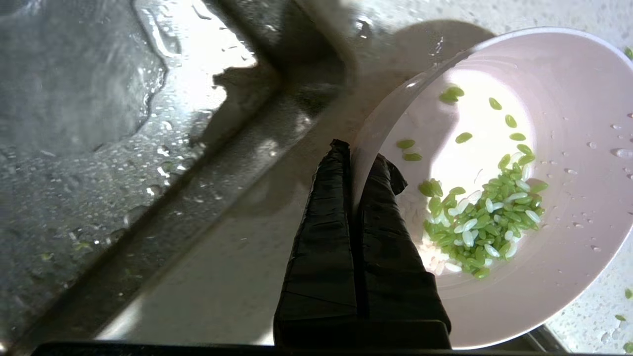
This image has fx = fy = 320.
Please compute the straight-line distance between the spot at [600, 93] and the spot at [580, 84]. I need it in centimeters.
1.0 cm.
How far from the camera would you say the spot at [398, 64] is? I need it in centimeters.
17.3 cm.
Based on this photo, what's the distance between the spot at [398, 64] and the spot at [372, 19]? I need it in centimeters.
2.7 cm.
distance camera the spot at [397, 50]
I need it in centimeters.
17.0 cm.
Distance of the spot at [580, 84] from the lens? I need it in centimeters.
14.3 cm.
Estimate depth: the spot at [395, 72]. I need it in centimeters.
17.4 cm.
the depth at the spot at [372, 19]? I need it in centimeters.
16.4 cm.
